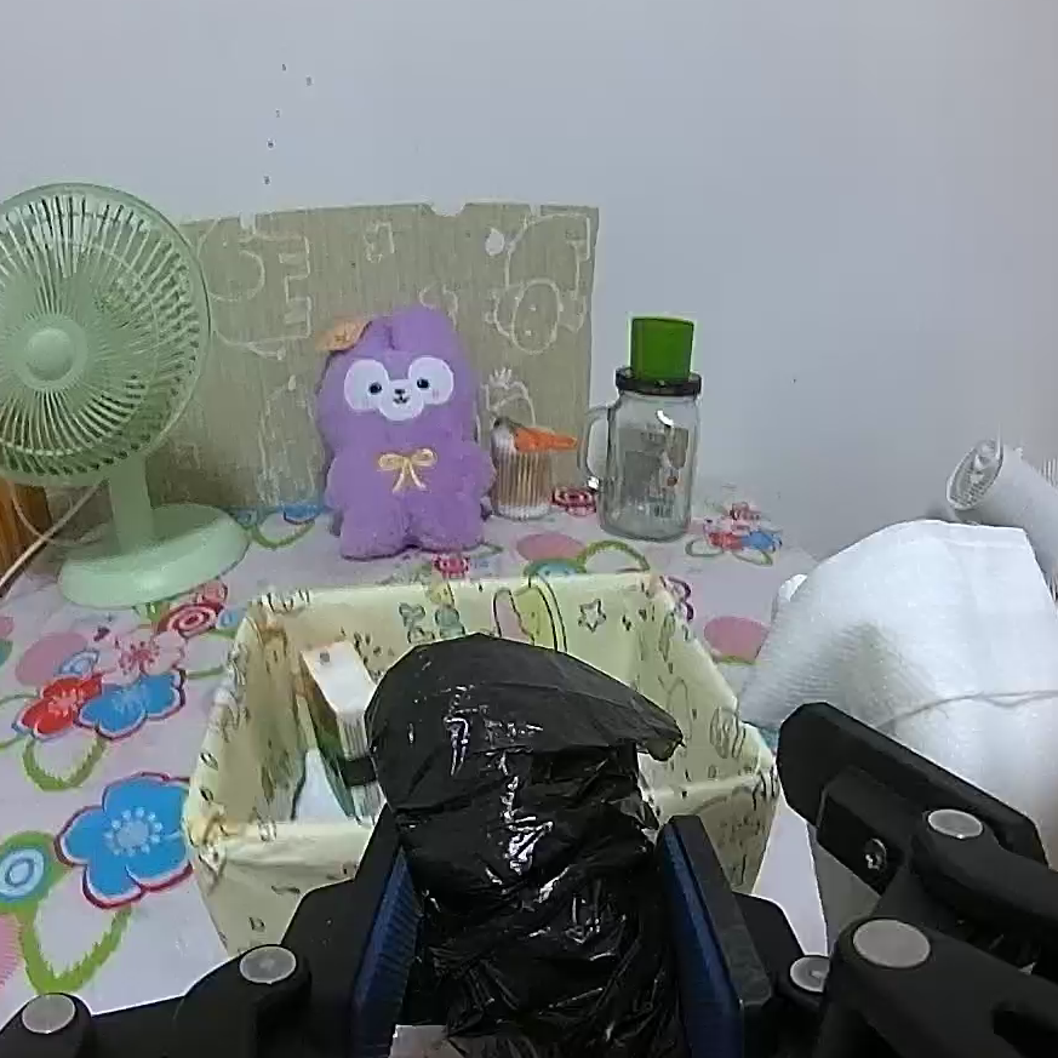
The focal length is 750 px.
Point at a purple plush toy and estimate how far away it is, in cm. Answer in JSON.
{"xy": [410, 474], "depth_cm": 57.4}
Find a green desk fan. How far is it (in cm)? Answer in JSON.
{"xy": [67, 326], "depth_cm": 37.4}
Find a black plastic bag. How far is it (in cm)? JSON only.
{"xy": [504, 748], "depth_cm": 10.6}
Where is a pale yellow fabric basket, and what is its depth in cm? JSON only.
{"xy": [256, 857], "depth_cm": 20.5}
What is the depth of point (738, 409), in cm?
74.1
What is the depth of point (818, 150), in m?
0.607
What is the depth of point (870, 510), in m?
0.834
